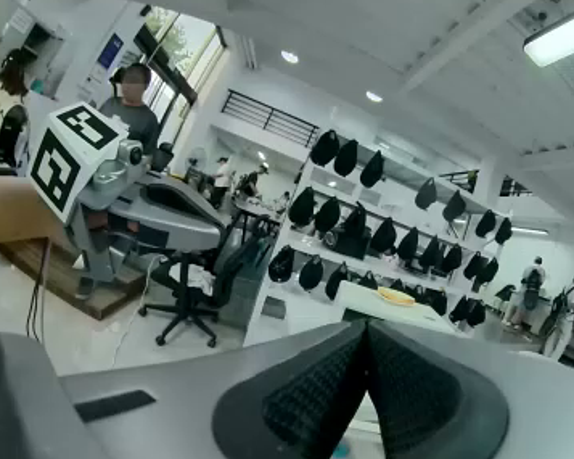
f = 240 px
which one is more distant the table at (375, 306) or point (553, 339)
point (553, 339)
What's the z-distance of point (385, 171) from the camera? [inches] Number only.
84.1
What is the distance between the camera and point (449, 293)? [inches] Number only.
70.9
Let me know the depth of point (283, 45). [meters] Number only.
2.078
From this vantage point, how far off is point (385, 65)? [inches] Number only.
79.9
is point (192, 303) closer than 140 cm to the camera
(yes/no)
no
